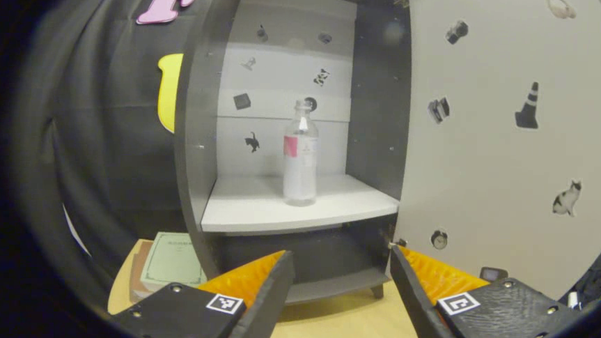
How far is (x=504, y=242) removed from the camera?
7.47 inches

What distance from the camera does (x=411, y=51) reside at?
0.33m

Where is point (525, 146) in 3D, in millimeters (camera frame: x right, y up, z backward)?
(263, 19, -161)

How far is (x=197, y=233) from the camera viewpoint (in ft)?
0.96

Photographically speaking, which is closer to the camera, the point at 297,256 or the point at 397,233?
the point at 397,233

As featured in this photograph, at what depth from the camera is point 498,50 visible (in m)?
0.16

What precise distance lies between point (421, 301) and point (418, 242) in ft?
1.09

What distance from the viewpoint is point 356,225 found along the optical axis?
23.62 inches

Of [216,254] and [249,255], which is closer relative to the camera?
[216,254]

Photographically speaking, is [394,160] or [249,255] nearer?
[394,160]

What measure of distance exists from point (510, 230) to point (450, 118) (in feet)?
0.70

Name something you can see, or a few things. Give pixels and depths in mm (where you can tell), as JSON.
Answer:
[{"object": "cabinet", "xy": [287, 118]}, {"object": "books", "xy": [166, 260]}, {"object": "bottle", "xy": [300, 156], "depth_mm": 393}]

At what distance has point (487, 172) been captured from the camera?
8.76 inches

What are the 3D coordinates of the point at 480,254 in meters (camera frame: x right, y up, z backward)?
(0.253, -0.158, -0.227)

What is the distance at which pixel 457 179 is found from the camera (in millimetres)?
273

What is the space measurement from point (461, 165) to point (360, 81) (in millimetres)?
400

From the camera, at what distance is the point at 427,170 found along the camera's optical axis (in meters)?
0.33

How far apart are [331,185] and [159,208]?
0.65 meters
